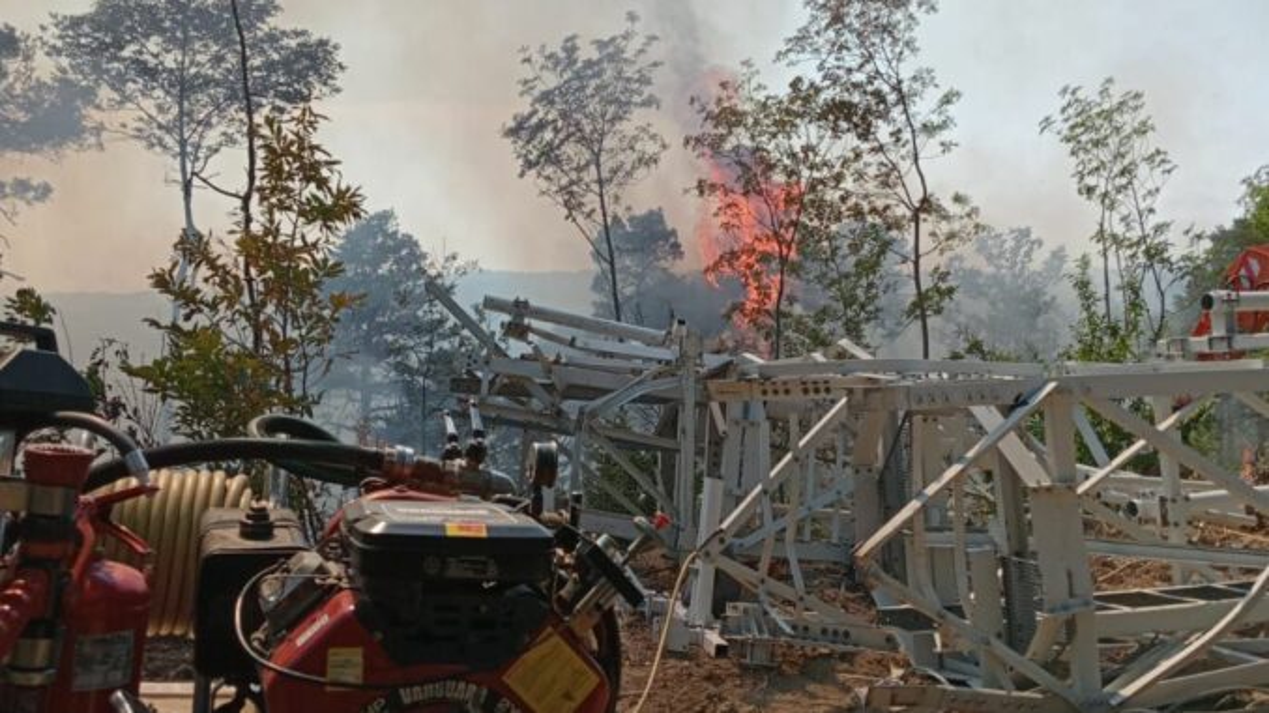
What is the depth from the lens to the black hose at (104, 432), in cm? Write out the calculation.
Edge pixels: (50, 414), (150, 480)
Physical size across the line of sight ≈ 21.5 cm
Apparent size = √((150 − 50)² + (480 − 414)²) = 120 px
Focal length ≈ 1050 px
Depth = focal length × physical size ÷ apparent size = 1050 × 21.5 ÷ 120 = 188.1 cm
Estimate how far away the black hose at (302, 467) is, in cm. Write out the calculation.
Edge pixels: (249, 422), (361, 476)
Physical size across the line of sight ≈ 32.0 cm
Apparent size = √((361 − 249)² + (476 − 422)²) = 124 px
Depth = focal length × physical size ÷ apparent size = 1050 × 32.0 ÷ 124 = 271.0 cm
